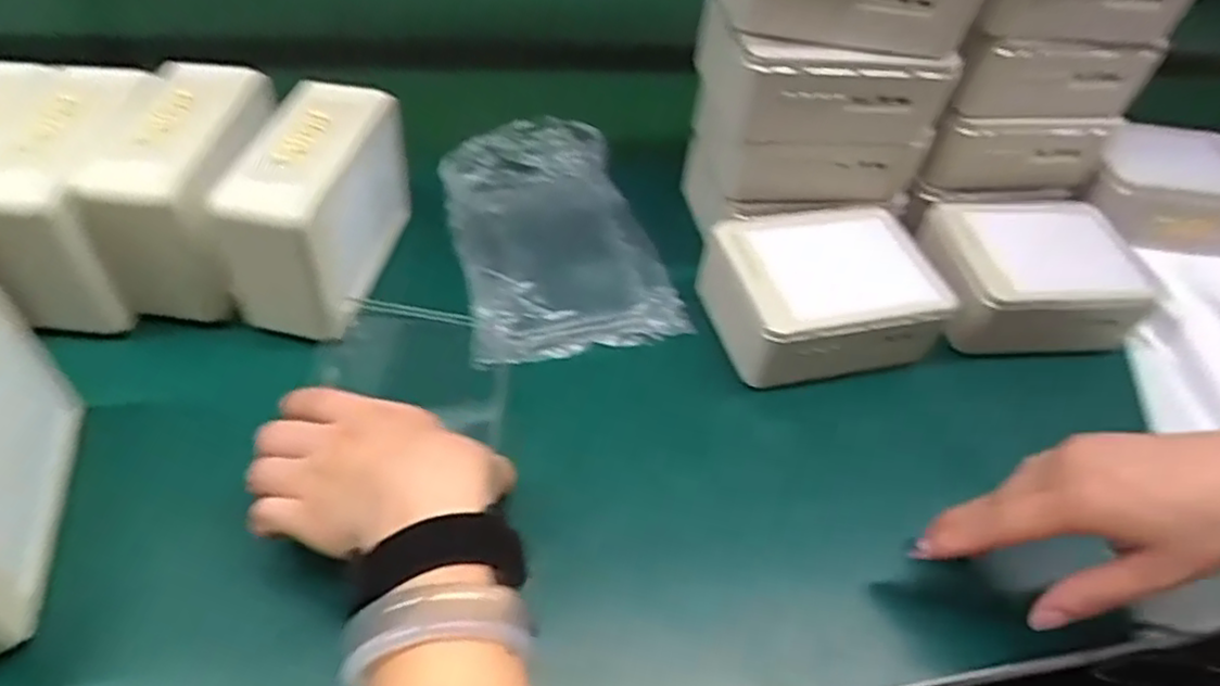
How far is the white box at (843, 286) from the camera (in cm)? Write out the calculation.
Edge pixels: (698, 296), (955, 296)
Real size ~ 17.3 cm
Size in the image = 955 - 698 = 257 px
Focal length ~ 760 px
Depth = focal length * real size / size in the image = 760 * 17.3 / 257 = 51.2 cm
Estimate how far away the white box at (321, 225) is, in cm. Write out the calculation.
Edge pixels: (311, 81), (313, 340)
Real size ~ 16.3 cm
Size in the image = sqrt((313 - 311)**2 + (340 - 81)**2) = 259 px
Depth = focal length * real size / size in the image = 760 * 16.3 / 259 = 47.8 cm
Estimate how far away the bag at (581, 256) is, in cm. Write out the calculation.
Edge pixels: (540, 117), (586, 351)
Real size ~ 17.2 cm
Size in the image = sqrt((586 - 540)**2 + (351 - 117)**2) = 238 px
Depth = focal length * real size / size in the image = 760 * 17.2 / 238 = 54.9 cm
